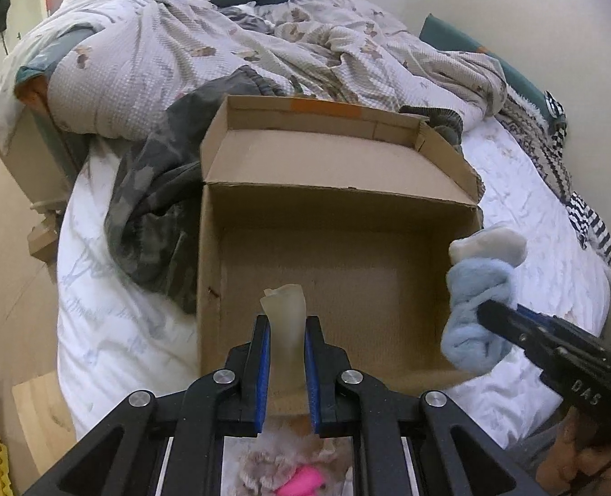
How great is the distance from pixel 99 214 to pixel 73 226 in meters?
0.051

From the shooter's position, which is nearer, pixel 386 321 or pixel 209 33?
pixel 386 321

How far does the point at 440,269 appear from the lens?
33.1 cm

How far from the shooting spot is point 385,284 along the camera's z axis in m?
0.330

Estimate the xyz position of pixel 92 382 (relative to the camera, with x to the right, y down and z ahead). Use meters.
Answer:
(-0.235, 0.152, 0.213)

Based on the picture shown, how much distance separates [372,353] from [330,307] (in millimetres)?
76

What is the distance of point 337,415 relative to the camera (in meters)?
0.066

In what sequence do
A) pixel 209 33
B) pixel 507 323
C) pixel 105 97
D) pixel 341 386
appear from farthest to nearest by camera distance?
pixel 209 33 → pixel 105 97 → pixel 507 323 → pixel 341 386

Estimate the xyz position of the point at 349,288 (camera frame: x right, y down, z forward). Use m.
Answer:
(0.051, 0.048, 0.320)

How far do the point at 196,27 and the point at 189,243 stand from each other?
0.563 metres

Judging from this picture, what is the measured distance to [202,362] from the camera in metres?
0.180

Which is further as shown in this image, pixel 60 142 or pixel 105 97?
pixel 60 142

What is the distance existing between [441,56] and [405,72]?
0.366 metres

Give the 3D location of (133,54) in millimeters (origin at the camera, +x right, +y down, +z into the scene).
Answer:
(-287, -337, 317)

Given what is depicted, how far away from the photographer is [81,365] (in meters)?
0.220

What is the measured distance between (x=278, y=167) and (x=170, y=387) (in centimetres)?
24.8

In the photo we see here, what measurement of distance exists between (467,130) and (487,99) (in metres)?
0.206

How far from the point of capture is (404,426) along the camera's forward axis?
64 mm

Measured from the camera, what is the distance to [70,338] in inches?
9.14

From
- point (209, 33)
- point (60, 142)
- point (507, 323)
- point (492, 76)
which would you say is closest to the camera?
point (507, 323)

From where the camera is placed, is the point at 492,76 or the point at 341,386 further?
the point at 492,76

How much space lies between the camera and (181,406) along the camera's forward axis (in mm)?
60

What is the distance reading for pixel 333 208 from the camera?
271 millimetres
